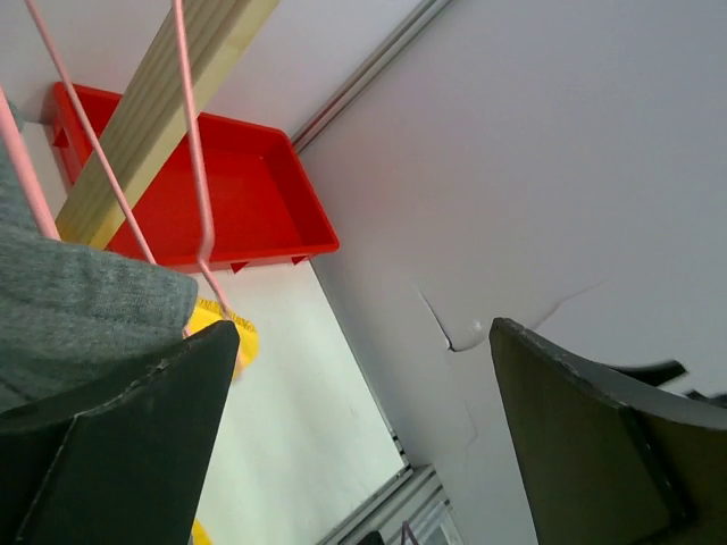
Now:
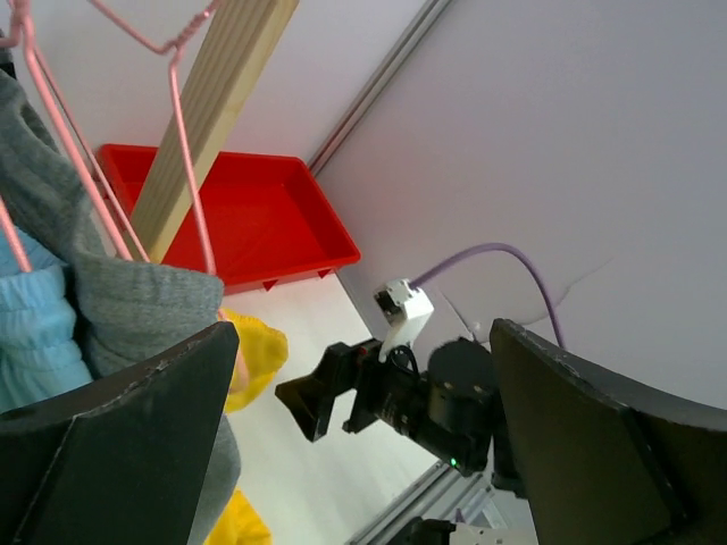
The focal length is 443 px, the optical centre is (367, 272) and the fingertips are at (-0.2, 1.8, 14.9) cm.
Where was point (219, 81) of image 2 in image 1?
[220, 7]
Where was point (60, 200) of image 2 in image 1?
out of view
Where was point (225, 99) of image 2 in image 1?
[228, 27]
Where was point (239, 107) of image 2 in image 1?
[244, 43]
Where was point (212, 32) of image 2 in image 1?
out of view
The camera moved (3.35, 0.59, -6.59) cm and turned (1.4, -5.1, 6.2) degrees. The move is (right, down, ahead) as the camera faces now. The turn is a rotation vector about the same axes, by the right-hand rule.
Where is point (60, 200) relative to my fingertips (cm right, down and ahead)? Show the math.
Match in image 1: out of view, so can't triangulate
Depth by eye ≈ 24.9 cm
Right of the camera ≈ -17.4 cm
Down from the camera ≈ -4.0 cm
Offset = (right, down, depth) - fingertips = (-17.4, -4.0, 24.9) - (-0.2, 1.8, 14.9) = (-17.2, -5.8, 10.0) cm
Between the fingers? no
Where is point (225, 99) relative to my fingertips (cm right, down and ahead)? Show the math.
Match in image 1: (228, 27)
Lens distortion: small
Without the rotation = (228, 27) rotated by (-1.4, 5.1, -6.2) degrees = (248, 61)
Parallax in y = 61 - 99 = -38 px
Pixels from centre = 61 - 272 = -211 px
Depth = (focal length * move down - pixels from centre * move ahead) / parallax = (443 * 0.59 - (-211) * (-6.59)) / (-38) = (261.37 - 1390.49) / (-38) = -1129.12 / (-38) = 29.7 cm
Right of the camera = (x - centre x) * depth / focal length = (225 - 367) * 29.7 / 443 = -9.5 cm
Down from the camera = (y - centre y) * depth / focal length = (99 - 272) * 29.7 / 443 = -11.6 cm
Offset = (right, down, depth) - fingertips = (-9.5, -11.6, 29.7) - (-0.2, 1.8, 14.9) = (-9.3, -13.4, 14.8) cm
Between the fingers? no
